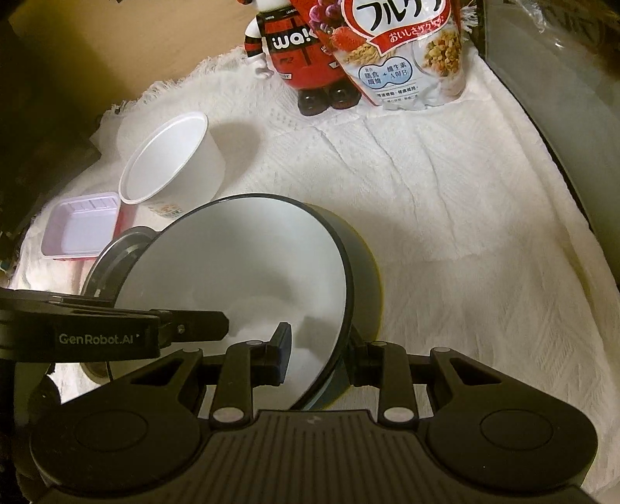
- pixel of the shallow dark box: can't see any shallow dark box
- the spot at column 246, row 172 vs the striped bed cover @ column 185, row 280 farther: striped bed cover not found
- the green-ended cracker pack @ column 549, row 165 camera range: not in this picture
- dark-rimmed bowl in view: yes
- cereal bag (x, y): column 403, row 50
